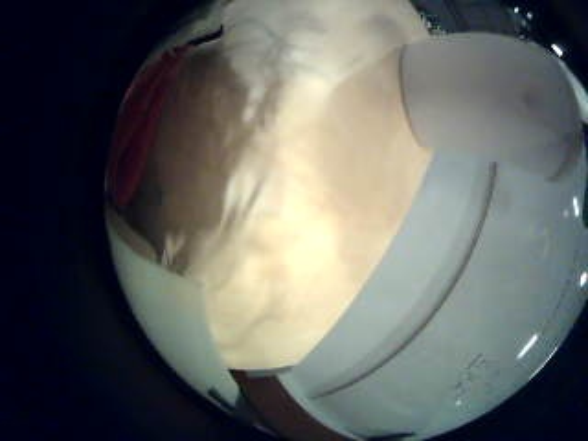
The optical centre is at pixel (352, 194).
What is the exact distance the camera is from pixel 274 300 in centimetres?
10.2

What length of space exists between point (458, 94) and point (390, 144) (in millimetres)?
87

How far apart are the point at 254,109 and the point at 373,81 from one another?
105 millimetres

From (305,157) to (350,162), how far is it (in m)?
0.040

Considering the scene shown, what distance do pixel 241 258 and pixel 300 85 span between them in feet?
0.413

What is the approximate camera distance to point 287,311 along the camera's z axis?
0.116 metres

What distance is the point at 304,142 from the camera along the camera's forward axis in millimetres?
87

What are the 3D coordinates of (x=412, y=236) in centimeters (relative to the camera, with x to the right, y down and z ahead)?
(28.2, 19.8, 60.4)

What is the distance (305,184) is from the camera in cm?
9.7

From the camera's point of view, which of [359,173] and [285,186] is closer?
[285,186]

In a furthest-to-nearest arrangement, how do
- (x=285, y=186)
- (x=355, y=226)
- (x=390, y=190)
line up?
(x=390, y=190), (x=355, y=226), (x=285, y=186)

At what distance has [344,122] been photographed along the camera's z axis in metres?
0.101

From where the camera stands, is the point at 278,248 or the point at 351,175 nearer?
the point at 278,248

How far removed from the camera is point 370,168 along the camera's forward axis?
5.32 inches

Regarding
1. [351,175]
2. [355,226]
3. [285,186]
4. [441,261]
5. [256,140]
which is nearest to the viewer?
[256,140]

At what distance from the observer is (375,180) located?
0.479 ft

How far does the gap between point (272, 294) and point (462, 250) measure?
0.652 metres

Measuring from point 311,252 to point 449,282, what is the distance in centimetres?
61.8

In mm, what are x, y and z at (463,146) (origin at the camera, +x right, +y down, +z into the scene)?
(128, -55, 126)

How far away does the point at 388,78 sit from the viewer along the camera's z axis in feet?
0.379

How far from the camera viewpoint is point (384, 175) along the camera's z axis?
154 mm

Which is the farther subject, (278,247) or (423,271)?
(423,271)

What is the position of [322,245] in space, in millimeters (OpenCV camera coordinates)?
(-28, 48, 123)
